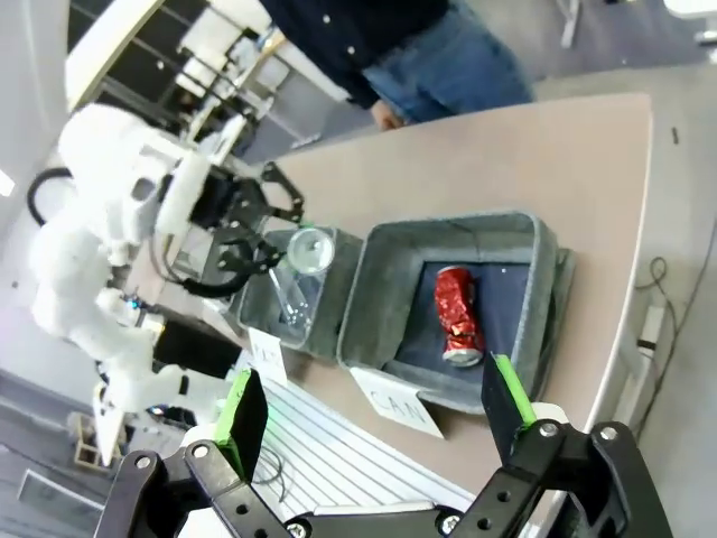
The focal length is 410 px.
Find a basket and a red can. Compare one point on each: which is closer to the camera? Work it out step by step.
Basket: at (388, 285), depth: about 62.9 cm
Red can: at (456, 315), depth: about 50.2 cm
Compare the depths: 50.2 < 62.9
Closer: red can
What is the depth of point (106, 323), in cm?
82.8
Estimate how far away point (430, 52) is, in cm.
74.4
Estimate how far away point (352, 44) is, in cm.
73.9
